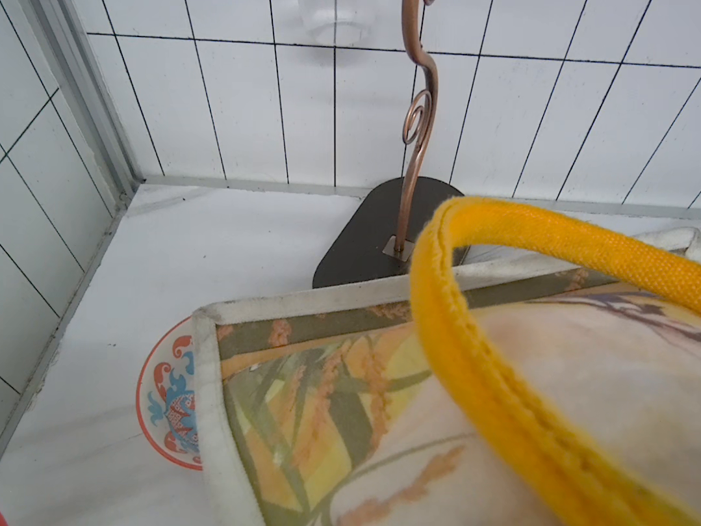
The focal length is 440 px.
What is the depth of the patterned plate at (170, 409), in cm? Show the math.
True span: about 8.4 cm
Edge pixels: (162, 337), (170, 461)
Apparent span = sqrt((170 - 162)^2 + (461 - 337)^2) = 124 px
Distance = focal length * true span / apparent span = 440 * 8.4 / 124 = 29.8 cm
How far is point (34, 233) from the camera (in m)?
0.401
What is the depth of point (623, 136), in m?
0.444
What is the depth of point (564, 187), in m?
0.493
